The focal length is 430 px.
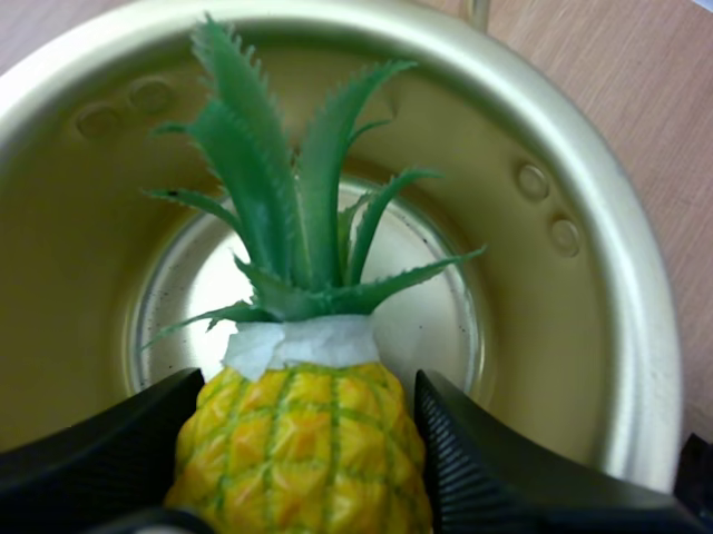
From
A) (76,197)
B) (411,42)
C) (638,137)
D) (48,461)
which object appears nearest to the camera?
(48,461)

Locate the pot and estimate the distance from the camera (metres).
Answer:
[579, 223], 0.091 metres

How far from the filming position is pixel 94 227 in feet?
0.41

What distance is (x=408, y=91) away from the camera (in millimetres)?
106

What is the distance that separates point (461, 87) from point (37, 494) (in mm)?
106

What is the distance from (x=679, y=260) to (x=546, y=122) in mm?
110

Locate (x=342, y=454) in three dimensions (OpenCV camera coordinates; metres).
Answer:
(-0.003, 0.032, 0.076)

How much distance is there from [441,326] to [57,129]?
123 millimetres

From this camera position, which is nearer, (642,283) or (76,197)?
(642,283)

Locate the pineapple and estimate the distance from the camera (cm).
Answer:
(300,466), 7.3 cm

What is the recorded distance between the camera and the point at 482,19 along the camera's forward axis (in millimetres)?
174

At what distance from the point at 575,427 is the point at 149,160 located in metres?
0.13

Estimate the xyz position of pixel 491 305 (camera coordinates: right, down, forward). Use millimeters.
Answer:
(42, 11, 140)

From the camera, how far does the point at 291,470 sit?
7.3 centimetres

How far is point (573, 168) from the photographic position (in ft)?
0.29

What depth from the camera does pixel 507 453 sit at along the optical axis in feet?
0.23

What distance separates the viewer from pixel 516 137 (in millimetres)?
96

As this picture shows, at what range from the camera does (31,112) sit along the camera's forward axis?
0.09 m

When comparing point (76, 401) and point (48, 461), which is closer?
point (48, 461)
